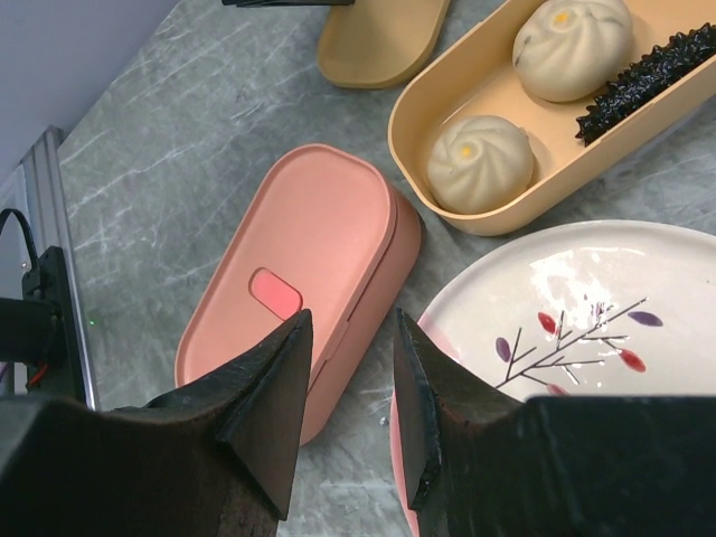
Prompt: Check whether the distance from the camera to the cream-and-pink plate near 582,303 is below 9 centimeters. Answer yes or no.
Response: No.

Prompt: Using depth, how far is pixel 694,385 from the cream-and-pink plate near 582,303? Reply in plain English.
Response: Close to 5.7 centimeters.

Prompt: Depth reading at the yellow tray near 562,177? Reply in plain English.
Response: The yellow tray near 562,177 sits about 20.7 centimeters away.

Prompt: Check if the closed pink box near 303,281 is closer to camera than pixel 623,147. Answer yes or no.
Response: No.

Prompt: Ranking pixel 357,20 and pixel 391,327 by distance from the camera, which comes out farther? Reply in plain English.
Response: Pixel 357,20, by depth.

Prompt: Which is the far one, pixel 348,462 or pixel 694,385? Reply in plain English.
Response: It would be pixel 348,462.

Prompt: Let me know the depth of pixel 470,402. Reply in plain English.
Response: Its depth is about 7.4 centimeters.

